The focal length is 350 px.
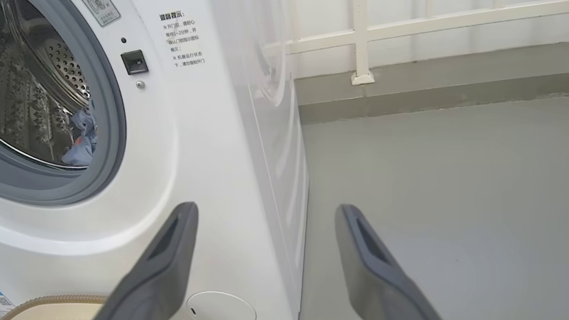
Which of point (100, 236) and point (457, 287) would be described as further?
point (457, 287)

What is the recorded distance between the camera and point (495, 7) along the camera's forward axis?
1.03 m

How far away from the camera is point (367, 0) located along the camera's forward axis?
41.14 inches

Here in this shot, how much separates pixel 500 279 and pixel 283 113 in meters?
0.44

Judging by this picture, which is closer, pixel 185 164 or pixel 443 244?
pixel 185 164

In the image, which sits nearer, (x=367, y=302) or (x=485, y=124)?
(x=367, y=302)

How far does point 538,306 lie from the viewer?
0.53m

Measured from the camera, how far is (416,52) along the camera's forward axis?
3.792 feet

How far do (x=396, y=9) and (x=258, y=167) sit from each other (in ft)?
2.91

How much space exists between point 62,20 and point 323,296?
1.790 feet

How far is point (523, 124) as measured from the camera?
0.94m

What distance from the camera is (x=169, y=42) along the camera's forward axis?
0.963ft

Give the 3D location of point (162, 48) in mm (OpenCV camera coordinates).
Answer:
(-108, -98, 297)

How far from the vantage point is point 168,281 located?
0.08m

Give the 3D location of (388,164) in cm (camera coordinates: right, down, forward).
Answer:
(26.1, 1.1, 90.3)

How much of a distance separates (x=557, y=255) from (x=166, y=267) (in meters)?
0.72

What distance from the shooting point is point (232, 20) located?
32.4cm

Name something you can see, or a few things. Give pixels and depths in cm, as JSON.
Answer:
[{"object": "white railing", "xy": [440, 14], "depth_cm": 106.1}]
